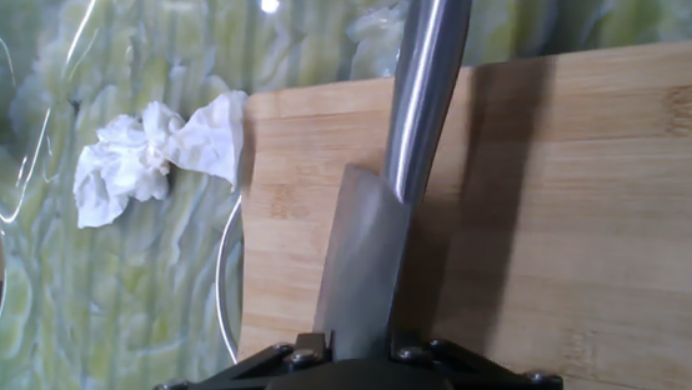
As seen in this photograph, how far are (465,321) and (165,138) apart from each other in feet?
0.83

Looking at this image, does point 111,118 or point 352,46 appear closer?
point 352,46

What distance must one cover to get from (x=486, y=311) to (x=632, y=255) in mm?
69

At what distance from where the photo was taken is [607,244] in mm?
232

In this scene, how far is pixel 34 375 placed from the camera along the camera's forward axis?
530 mm

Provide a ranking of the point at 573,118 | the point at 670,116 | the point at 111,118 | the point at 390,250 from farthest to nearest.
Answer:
the point at 111,118
the point at 573,118
the point at 670,116
the point at 390,250

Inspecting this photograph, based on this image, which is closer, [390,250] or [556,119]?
[390,250]

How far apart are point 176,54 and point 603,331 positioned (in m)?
0.34

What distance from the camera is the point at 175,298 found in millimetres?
419

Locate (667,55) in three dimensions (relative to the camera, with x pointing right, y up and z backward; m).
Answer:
(0.128, 0.055, -0.220)

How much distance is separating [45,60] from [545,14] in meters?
0.43

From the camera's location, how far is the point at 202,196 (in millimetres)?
403

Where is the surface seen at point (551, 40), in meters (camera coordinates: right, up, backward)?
(0.097, 0.073, -0.262)

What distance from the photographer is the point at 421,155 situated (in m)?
0.20

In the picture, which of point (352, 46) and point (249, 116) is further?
point (249, 116)

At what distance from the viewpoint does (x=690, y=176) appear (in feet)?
0.70

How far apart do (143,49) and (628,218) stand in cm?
36.8

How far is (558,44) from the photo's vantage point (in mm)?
260

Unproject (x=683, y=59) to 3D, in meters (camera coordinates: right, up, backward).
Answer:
(0.132, 0.053, -0.216)

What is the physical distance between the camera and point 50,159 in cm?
51.2

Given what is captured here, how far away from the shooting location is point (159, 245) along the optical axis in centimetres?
43.0

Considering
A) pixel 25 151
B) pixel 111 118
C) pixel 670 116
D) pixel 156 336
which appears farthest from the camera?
pixel 25 151

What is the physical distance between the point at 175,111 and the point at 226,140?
0.254 feet
